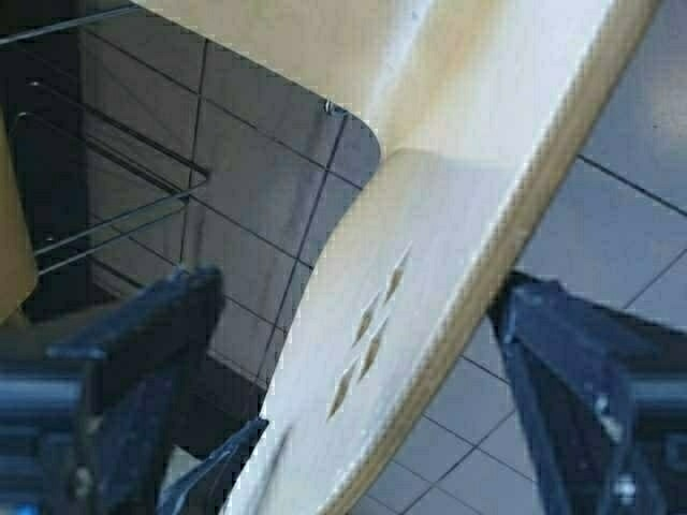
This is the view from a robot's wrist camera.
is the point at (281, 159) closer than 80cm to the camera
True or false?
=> false
